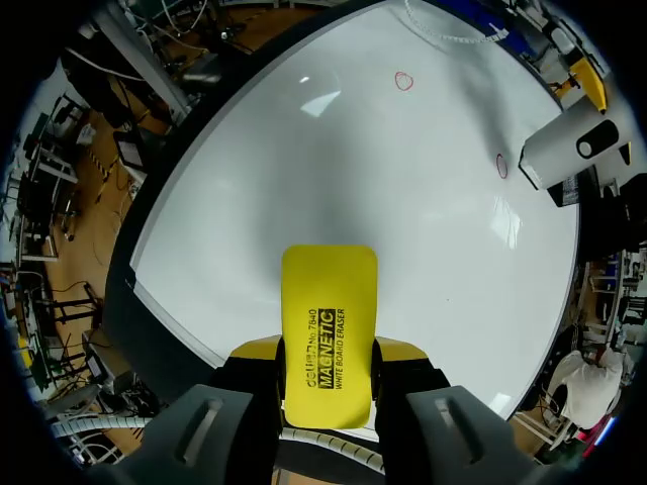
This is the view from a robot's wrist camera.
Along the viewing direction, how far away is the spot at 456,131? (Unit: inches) 7.4 inches.
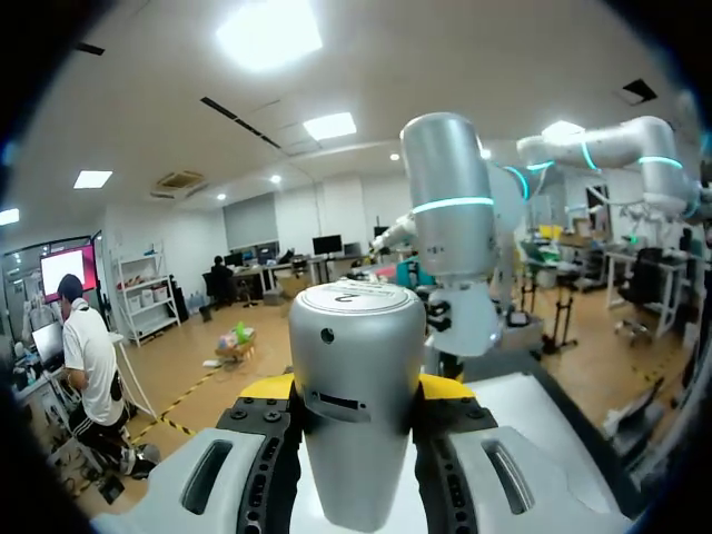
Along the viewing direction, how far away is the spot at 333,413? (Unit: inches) 2.8 inches.
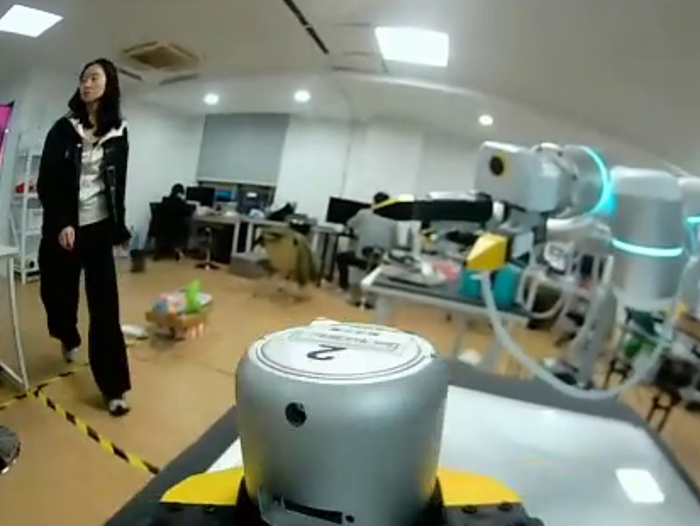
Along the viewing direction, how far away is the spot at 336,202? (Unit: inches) 185.0 inches.
